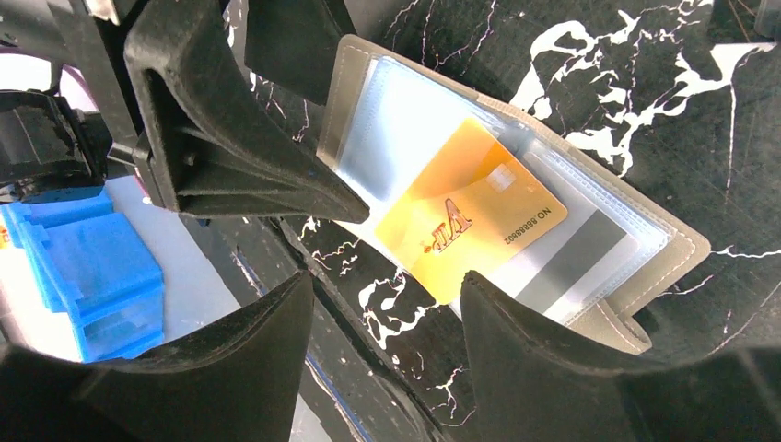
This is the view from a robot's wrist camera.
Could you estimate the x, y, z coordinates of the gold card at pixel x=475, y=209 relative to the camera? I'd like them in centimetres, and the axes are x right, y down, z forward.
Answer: [3.6, -0.7, 17.1]
